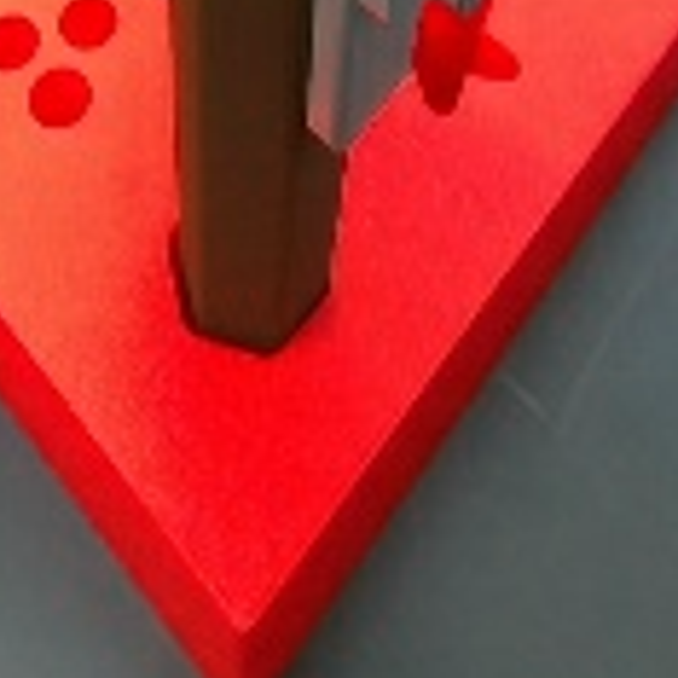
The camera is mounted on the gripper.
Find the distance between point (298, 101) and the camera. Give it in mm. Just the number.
144

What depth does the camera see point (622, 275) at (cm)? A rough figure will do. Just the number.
26

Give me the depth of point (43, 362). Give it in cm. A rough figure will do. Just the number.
18

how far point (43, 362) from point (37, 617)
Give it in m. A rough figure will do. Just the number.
0.05

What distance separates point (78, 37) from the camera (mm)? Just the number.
216

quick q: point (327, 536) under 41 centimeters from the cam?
Yes

